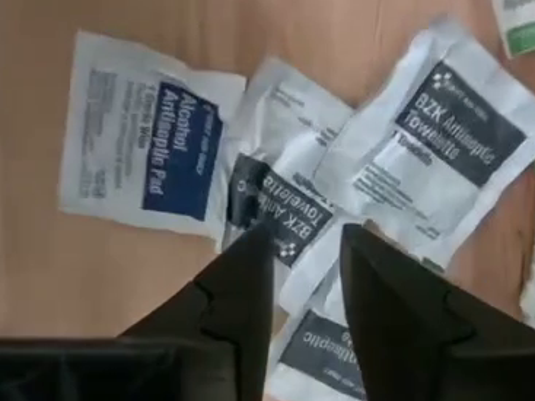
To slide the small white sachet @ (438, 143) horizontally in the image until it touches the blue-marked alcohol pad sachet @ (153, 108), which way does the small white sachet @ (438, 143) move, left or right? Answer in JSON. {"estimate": "left"}
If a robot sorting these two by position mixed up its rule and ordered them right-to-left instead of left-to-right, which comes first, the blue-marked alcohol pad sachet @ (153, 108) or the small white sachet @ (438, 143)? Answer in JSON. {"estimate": "the small white sachet"}
